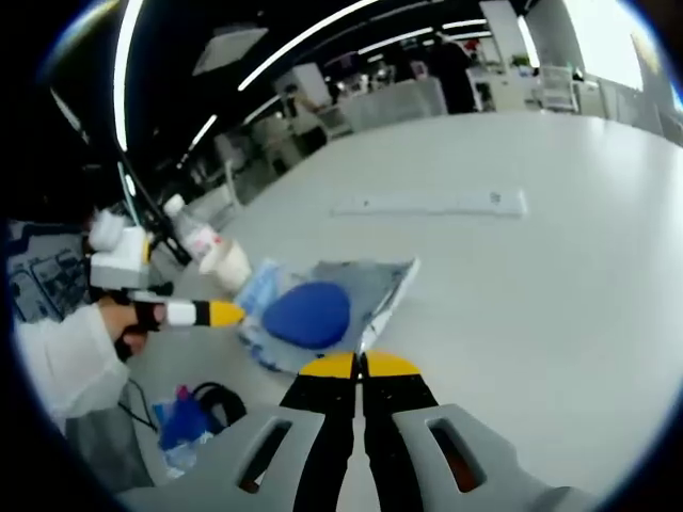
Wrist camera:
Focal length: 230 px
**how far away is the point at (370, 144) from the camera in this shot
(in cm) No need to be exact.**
65

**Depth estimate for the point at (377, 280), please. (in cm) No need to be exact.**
21

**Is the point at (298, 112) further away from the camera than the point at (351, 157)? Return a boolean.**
true

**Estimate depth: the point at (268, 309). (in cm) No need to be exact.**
24

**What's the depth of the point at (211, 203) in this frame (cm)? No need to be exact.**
165

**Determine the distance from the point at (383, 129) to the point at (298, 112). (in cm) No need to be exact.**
262

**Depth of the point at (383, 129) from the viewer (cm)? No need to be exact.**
77

